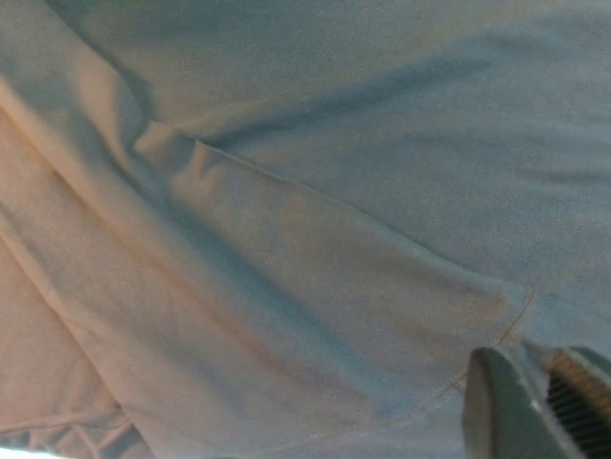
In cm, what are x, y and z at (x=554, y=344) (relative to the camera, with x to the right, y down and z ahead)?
(13.5, 6.3, 31.0)

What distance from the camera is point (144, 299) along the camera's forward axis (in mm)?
351

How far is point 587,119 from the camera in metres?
0.346

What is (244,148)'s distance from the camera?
36.7 cm

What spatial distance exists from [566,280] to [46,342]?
30.6cm

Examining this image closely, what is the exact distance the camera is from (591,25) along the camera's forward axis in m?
0.362

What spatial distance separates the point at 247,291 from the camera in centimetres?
34.2

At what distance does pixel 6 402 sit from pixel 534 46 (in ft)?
1.265

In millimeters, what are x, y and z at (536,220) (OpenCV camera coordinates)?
(134, -5, 332)

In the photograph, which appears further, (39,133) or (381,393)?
(39,133)

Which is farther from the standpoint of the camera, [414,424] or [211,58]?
[211,58]

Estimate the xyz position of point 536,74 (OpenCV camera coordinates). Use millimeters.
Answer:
(143, -96, 356)

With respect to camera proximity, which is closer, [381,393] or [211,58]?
[381,393]

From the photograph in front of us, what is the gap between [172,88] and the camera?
15.11 inches

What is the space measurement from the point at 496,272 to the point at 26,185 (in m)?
0.303

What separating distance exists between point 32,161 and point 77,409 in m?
0.166

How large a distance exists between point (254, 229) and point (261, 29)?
0.450 ft

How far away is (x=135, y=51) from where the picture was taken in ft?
1.295

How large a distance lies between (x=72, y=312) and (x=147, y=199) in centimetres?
8.2

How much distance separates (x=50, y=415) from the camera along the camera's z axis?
33.8 cm

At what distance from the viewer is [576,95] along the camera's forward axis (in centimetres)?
35.0
